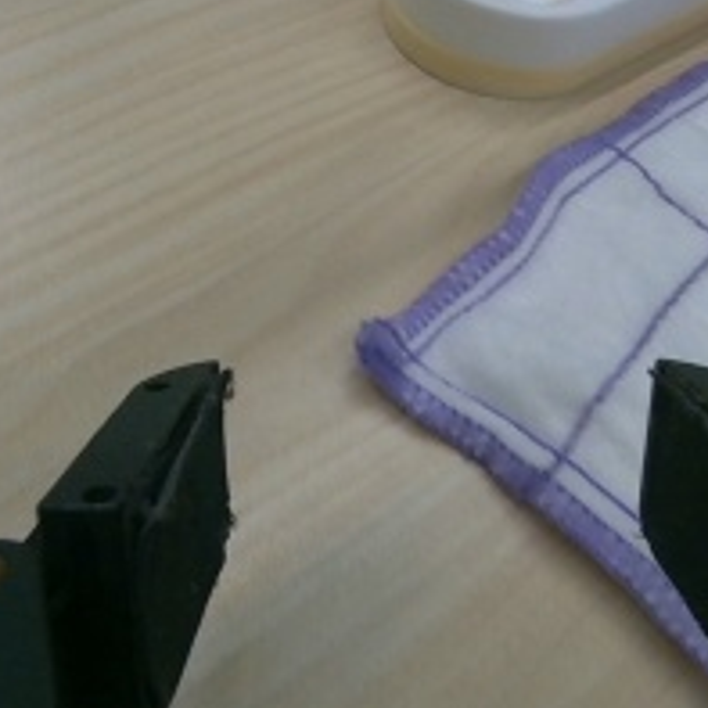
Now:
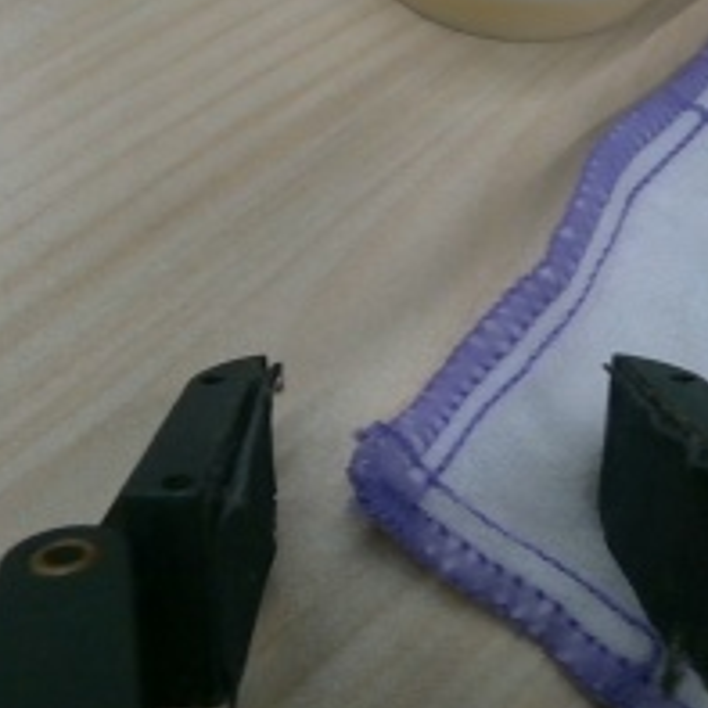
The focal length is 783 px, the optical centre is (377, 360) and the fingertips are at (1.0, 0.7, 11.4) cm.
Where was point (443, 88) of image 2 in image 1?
[438, 121]
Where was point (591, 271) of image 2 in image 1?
[533, 242]
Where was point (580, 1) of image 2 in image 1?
[541, 72]
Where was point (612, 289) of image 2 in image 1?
[547, 254]
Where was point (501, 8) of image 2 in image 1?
[483, 71]
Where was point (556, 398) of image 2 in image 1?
[503, 317]
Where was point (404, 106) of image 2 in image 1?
[407, 130]
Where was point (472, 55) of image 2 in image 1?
[461, 103]
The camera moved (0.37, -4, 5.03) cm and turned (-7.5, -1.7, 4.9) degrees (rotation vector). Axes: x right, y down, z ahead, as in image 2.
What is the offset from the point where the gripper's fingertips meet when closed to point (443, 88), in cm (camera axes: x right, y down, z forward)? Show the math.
Match in image 1: (438, 121)
Lens distortion: small
Without the rotation = (438, 121) rotated by (7.5, 1.7, -4.9) degrees = (439, -3)
Shift in y = -3 - 88 = -91 px
Pixels from centre = -3 - 360 = -363 px
Depth = (focal length * move down - pixels from centre * move ahead) / shift = (783 * (-4) - (-363) * 5.03) / (-91) = (-3132 - (-1825.89)) / (-91) = -1306.11 / (-91) = 14.4 cm
Right of the camera = (x - centre x) * depth / focal length = (443 - 377) * 14.4 / 783 = 1.2 cm
Down from the camera = (y - centre y) * depth / focal length = (88 - 360) * 14.4 / 783 = -5.0 cm
Offset = (right, down, depth) - fingertips = (1.2, -5.0, 14.4) - (1.0, 0.7, 11.4) = (0.2, -5.7, 3.0) cm
Between the fingers? no
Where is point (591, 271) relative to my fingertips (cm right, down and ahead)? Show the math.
Match in image 1: (533, 242)
Lens distortion: small
Without the rotation = (533, 242) rotated by (7.5, 1.7, -4.9) degrees = (547, 119)
Shift in y = 119 - 271 = -152 px
Pixels from centre = 119 - 360 = -241 px
Depth = (focal length * move down - pixels from centre * move ahead) / shift = (783 * (-4) - (-241) * 5.03) / (-152) = (-3132 - (-1212.23)) / (-152) = -1919.77 / (-152) = 12.6 cm
Right of the camera = (x - centre x) * depth / focal length = (591 - 377) * 12.6 / 783 = 3.4 cm
Down from the camera = (y - centre y) * depth / focal length = (271 - 360) * 12.6 / 783 = -1.4 cm
Offset = (right, down, depth) - fingertips = (3.4, -1.4, 12.6) - (1.0, 0.7, 11.4) = (2.4, -2.1, 1.2) cm
Between the fingers? no
